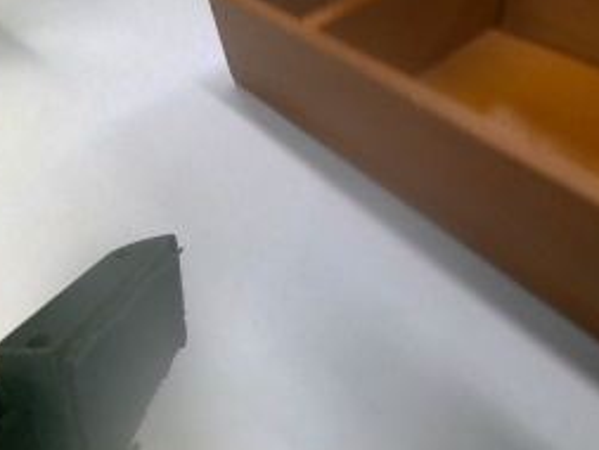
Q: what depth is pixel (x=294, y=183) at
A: About 20.8 centimetres.
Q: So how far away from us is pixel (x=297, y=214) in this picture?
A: About 19.7 centimetres.
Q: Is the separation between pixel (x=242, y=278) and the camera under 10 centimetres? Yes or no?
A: No.
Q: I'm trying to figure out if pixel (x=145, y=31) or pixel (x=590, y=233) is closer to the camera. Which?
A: Pixel (x=590, y=233).
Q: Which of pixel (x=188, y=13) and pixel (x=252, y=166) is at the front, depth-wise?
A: Pixel (x=252, y=166).
